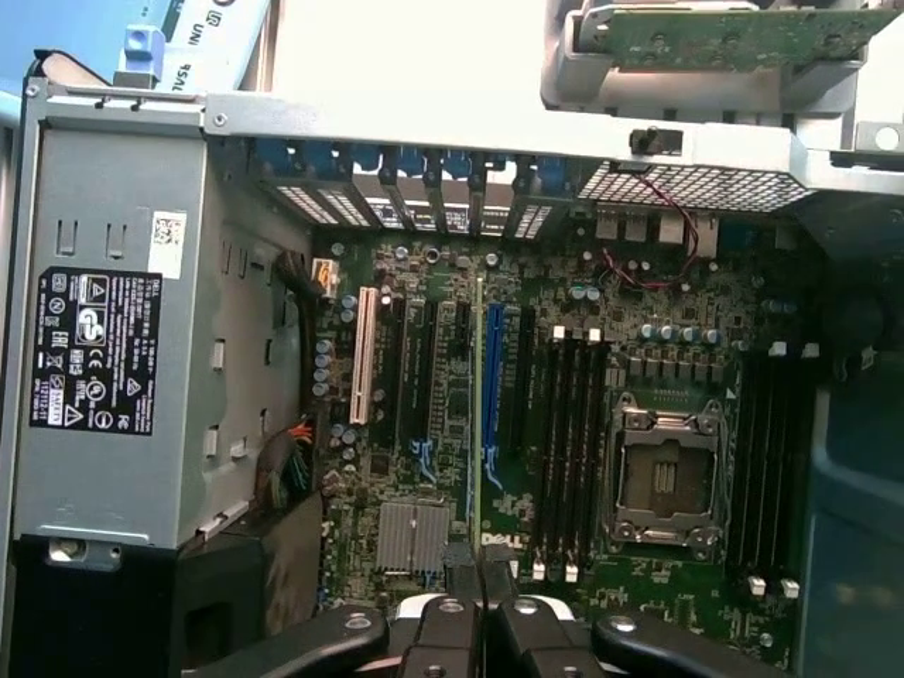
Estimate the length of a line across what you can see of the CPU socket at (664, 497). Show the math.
Real size ≈ 8.4 cm
Endpoints: (663, 544), (667, 413)
Size in the image = √((667 - 663)² + (544 - 413)²) = 131 px
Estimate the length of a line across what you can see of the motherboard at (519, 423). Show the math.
Real size ≈ 31.9 cm
Endpoints: (310, 407), (807, 445)
Size in the image = √((807 - 310)² + (445 - 407)²) = 498 px
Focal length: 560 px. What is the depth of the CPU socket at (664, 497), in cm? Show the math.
Distance from the camera = focal length × real size / size in the image = 560 × 8.4 / 131 = 35.9 cm
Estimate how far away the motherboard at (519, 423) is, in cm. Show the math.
Distance from the camera = focal length × real size / size in the image = 560 × 31.9 / 498 = 35.9 cm
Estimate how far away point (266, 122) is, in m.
0.212
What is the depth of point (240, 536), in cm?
24.8
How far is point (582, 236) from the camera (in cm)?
35.5
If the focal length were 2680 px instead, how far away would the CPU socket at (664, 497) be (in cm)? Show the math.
Distance from the camera = focal length × real size / size in the image = 2680 × 8.4 / 131 = 171.8 cm
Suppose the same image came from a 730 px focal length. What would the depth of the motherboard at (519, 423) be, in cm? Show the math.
Distance from the camera = focal length × real size / size in the image = 730 × 31.9 / 498 = 46.8 cm
